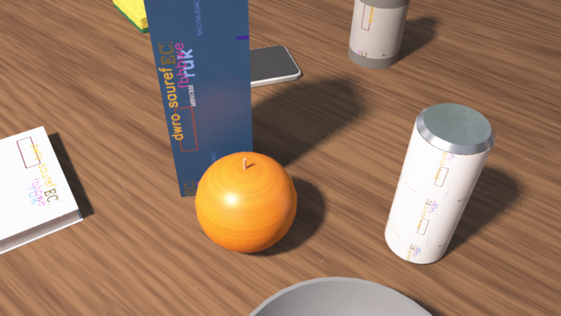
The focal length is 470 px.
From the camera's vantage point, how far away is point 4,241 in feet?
1.29

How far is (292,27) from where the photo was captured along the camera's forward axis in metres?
0.68

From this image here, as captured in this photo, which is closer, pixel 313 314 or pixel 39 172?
pixel 313 314

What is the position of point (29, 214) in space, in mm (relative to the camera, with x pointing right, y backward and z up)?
(-216, -406, -49)

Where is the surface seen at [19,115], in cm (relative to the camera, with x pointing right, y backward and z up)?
(-29.2, -52.7, 4.7)

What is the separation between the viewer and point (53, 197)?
421mm

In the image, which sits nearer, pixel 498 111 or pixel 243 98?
pixel 243 98

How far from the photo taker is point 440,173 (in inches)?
12.62

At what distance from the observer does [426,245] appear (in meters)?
0.37

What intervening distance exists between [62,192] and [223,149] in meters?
0.15

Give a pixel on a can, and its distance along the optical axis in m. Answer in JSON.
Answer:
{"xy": [437, 180], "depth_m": 0.326}

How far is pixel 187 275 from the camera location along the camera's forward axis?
1.264 feet

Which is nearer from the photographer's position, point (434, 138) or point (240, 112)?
point (434, 138)

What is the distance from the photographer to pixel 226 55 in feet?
1.15

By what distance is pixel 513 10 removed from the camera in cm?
73.2

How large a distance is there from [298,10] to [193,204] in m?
0.40

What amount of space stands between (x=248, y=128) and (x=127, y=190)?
0.14 m

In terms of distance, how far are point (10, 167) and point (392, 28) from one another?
0.44m
